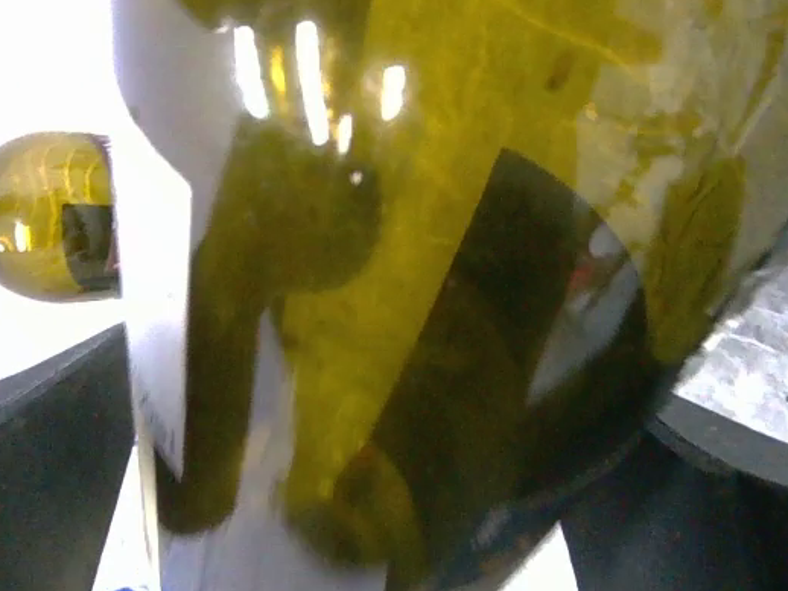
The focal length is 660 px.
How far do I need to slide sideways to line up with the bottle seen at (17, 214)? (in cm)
12.9 cm to the left
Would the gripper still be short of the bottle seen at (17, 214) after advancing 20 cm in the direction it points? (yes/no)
No
